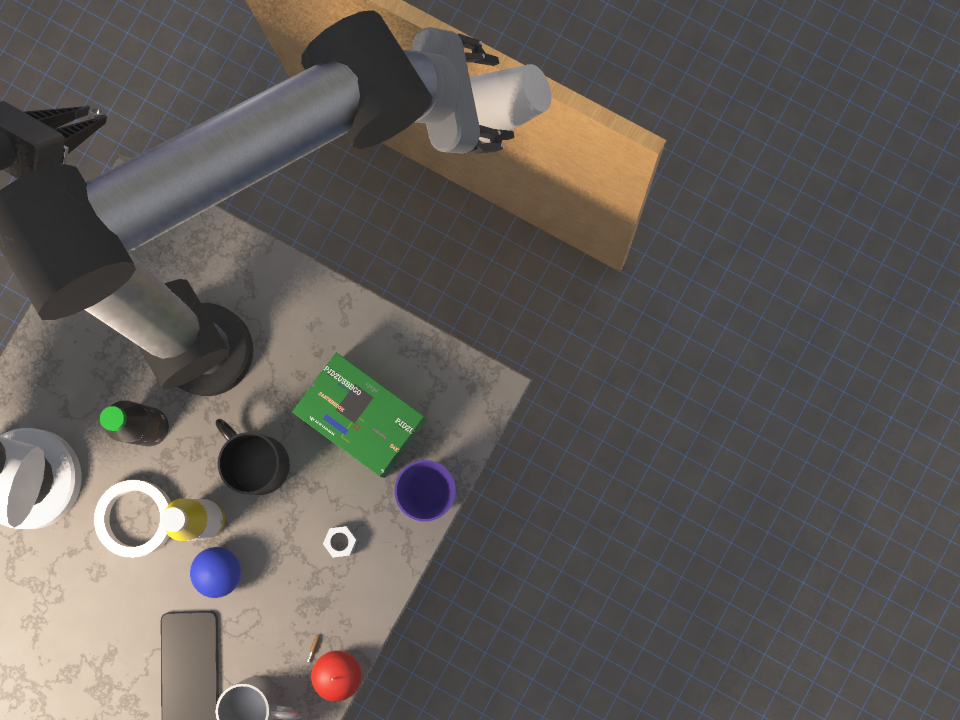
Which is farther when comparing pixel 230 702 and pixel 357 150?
pixel 357 150

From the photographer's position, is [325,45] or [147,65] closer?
[325,45]

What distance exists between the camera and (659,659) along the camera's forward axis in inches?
99.37

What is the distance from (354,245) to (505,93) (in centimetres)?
105.6

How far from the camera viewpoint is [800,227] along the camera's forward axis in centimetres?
259.8

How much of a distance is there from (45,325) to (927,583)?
5.127 feet

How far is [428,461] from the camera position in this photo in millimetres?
1837

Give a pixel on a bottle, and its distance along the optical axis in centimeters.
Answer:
[134,423], 179.6 centimeters

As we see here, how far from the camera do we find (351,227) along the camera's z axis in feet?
8.637

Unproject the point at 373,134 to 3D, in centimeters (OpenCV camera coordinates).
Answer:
(-10.8, -22.9, 144.3)

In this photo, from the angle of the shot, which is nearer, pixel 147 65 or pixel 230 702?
pixel 230 702

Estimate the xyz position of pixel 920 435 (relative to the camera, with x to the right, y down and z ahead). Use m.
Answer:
(0.788, 0.135, 2.548)

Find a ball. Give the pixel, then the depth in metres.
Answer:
[215,572], 1.843 metres

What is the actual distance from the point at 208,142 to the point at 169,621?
818mm

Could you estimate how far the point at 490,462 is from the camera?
8.447 feet

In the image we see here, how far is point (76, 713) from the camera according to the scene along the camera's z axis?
6.221 ft

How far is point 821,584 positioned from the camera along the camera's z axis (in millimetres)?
2526

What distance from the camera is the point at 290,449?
1923 millimetres

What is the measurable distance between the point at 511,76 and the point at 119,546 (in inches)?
32.22
